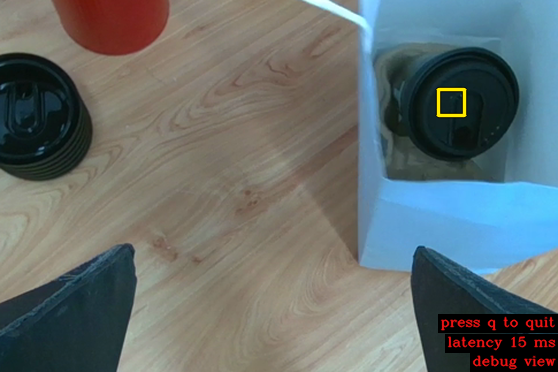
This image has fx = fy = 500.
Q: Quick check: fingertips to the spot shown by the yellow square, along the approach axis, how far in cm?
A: 22.4 cm
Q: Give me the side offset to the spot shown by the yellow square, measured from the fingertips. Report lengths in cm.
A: 13.5 cm to the right
